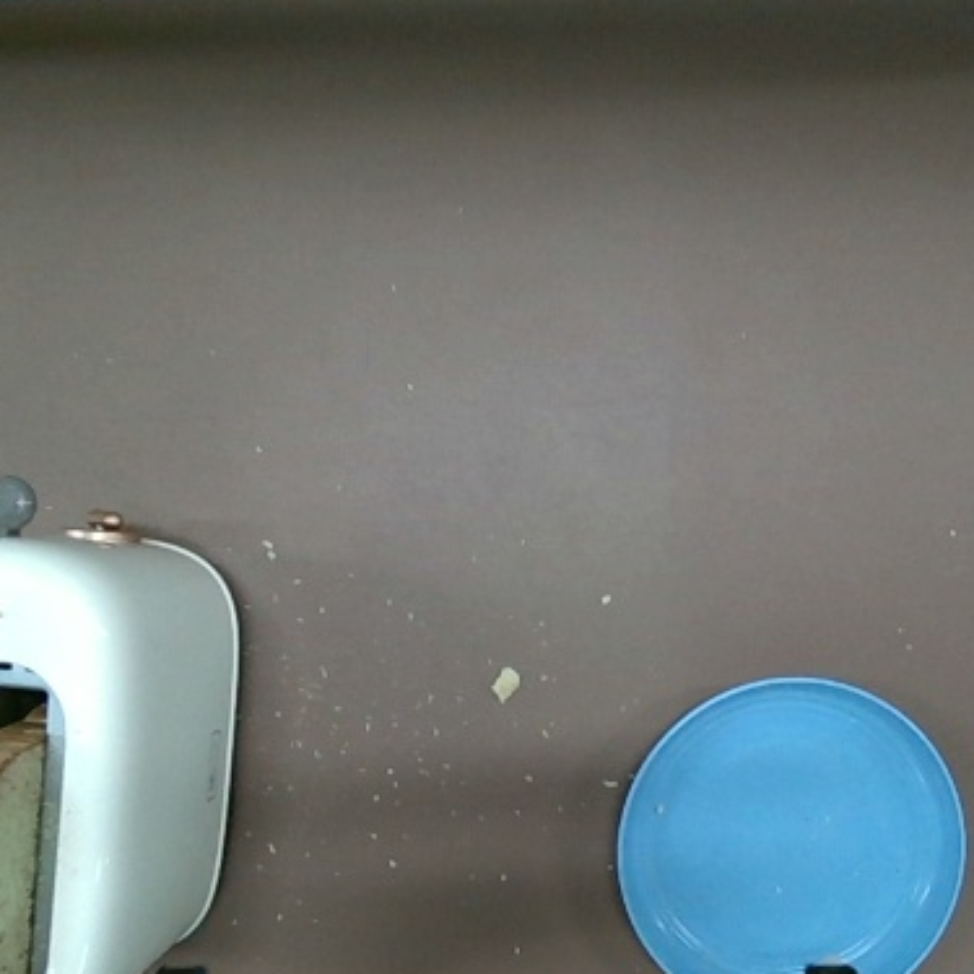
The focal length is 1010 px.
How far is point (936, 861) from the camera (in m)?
0.58
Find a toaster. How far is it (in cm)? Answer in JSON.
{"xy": [105, 627], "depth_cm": 42.3}
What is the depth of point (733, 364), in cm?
58.0
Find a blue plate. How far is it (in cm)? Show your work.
Pixel: (790, 822)
Opposite edges: (624, 899), (956, 795)
Span in pixels = sqrt((956 - 624)**2 + (899 - 795)**2) = 348 px
Actual span ~ 19.8 cm
Depth = focal length * actual span / span in pixels = 1010 * 19.8 / 348 = 57.5 cm
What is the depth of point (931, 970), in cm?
59.6
